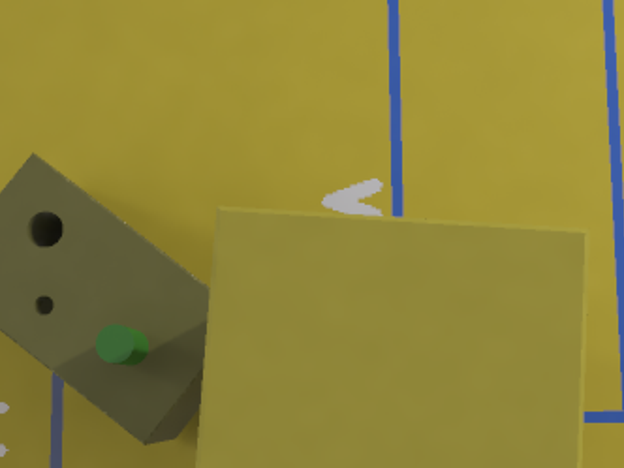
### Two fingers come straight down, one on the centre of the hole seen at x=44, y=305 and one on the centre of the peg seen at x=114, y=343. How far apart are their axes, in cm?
2.4 cm.

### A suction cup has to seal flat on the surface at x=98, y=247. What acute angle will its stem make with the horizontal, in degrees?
90°.

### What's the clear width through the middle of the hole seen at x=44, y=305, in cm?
0.5 cm.

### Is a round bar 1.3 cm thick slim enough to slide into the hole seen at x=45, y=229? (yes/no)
No.

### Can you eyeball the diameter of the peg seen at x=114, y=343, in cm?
0.9 cm.

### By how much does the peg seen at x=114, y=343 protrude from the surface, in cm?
1.9 cm.

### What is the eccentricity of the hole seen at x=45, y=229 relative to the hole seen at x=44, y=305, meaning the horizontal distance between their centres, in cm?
1.9 cm.

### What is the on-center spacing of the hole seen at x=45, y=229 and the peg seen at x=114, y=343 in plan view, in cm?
3.7 cm.

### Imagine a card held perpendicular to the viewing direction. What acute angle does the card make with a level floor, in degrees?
8°.

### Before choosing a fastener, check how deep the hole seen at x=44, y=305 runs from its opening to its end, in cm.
0.6 cm.

